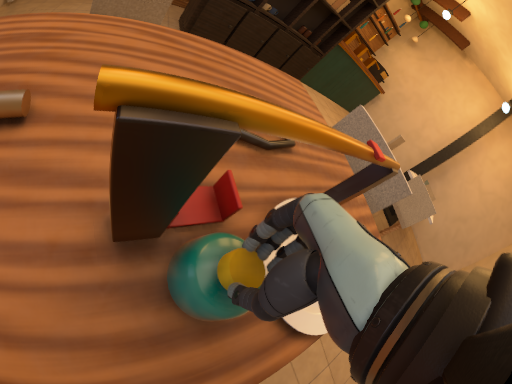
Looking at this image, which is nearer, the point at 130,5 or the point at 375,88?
the point at 130,5

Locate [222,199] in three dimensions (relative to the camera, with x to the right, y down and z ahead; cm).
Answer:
(-4.6, 1.0, 28.2)

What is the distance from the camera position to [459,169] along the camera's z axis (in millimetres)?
3204

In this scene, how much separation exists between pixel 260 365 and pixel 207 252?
0.187 metres

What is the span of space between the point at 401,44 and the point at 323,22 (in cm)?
377.1

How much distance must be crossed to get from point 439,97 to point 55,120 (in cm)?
621.8

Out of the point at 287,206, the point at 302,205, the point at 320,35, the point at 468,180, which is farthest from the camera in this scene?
the point at 468,180

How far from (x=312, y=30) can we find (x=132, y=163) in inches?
141.21

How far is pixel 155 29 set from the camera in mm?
419

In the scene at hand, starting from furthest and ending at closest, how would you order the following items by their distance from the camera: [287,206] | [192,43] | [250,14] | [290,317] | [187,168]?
[250,14], [192,43], [290,317], [287,206], [187,168]

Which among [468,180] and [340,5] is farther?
[468,180]

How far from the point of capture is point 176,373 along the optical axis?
159mm

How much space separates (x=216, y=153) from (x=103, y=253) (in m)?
0.185

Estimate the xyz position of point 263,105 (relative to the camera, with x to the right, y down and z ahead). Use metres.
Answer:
(0.004, -0.047, 0.107)

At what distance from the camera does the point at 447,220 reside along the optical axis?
346.6 centimetres

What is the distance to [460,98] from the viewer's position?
2922mm

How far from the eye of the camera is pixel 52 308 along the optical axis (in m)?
0.114

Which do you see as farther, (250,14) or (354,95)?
(354,95)

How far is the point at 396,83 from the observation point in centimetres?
421.6

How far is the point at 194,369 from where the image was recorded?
17.2 cm

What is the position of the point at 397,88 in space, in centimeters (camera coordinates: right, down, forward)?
(380.7, -278.5, 422.3)

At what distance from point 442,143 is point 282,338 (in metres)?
5.676

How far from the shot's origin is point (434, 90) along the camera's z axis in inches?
135.24
